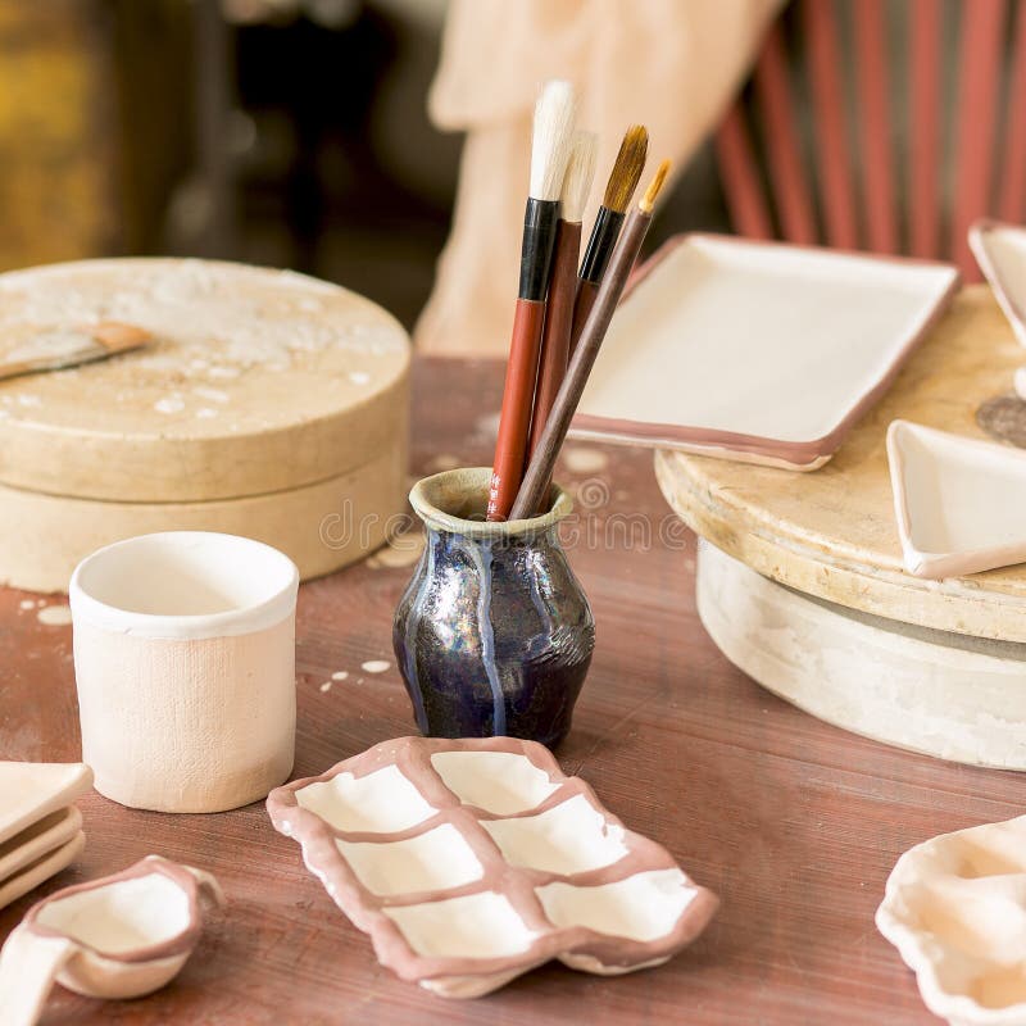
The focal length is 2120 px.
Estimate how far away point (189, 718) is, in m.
0.732
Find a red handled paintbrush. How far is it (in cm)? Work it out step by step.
Pixel: (530, 293)
Edges: (499, 520), (557, 81)
Apparent size = √((557 − 499)² + (520 − 81)²) = 443 px
Physical size ≈ 15.6 cm
Distance = focal length × physical size / apparent size = 2120 × 15.6 / 443 = 74.7 cm
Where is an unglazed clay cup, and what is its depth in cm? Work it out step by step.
Pixel: (185, 670)
Edges: (180, 531), (190, 811)
Apparent size = √((190 − 180)² + (811 − 531)²) = 280 px
Physical size ≈ 9.8 cm
Distance = focal length × physical size / apparent size = 2120 × 9.8 / 280 = 74.2 cm
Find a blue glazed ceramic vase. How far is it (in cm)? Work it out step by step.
Pixel: (490, 618)
Edges: (470, 470), (508, 734)
Apparent size = √((508 − 470)² + (734 − 470)²) = 267 px
Physical size ≈ 9.6 cm
Distance = focal length × physical size / apparent size = 2120 × 9.6 / 267 = 76.2 cm
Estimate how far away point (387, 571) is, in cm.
93.6
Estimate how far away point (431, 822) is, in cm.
71.4
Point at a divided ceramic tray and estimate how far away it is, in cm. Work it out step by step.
Pixel: (486, 865)
Edges: (267, 803), (706, 922)
Apparent size = √((706 − 267)² + (922 − 803)²) = 455 px
Physical size ≈ 15.0 cm
Distance = focal length × physical size / apparent size = 2120 × 15.0 / 455 = 69.9 cm
